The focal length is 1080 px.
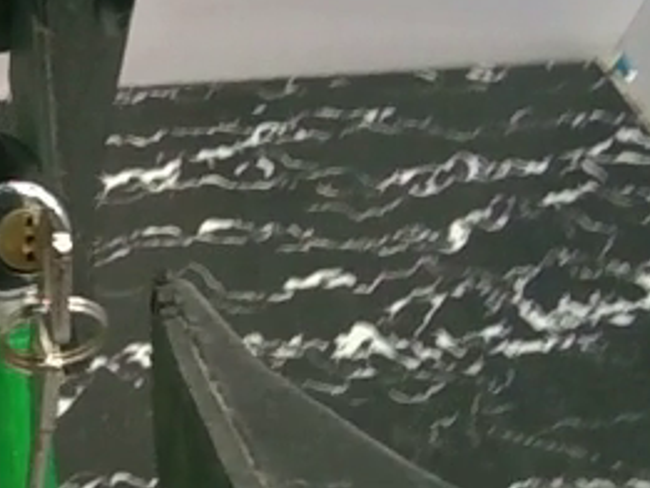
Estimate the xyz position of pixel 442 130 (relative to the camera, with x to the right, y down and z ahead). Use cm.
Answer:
(9.1, -9.4, 92.8)

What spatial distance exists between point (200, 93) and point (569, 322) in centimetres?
32.3

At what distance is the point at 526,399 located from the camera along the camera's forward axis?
78.2 centimetres

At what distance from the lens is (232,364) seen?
110 mm

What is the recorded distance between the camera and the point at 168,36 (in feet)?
2.85

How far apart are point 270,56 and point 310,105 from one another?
0.181 ft

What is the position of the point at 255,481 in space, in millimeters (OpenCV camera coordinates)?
(-5, 17, 82)

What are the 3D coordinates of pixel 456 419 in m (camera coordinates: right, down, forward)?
(0.080, 0.113, 0.751)

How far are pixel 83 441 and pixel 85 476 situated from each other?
0.075 ft

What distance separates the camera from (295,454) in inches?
3.45

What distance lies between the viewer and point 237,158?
841 millimetres

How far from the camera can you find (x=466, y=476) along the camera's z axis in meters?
0.73

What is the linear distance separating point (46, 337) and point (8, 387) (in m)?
0.02

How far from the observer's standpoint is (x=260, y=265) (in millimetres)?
782

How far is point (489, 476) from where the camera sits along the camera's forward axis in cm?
73.2

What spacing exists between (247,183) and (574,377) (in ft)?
0.86

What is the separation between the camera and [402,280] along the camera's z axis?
0.81 metres
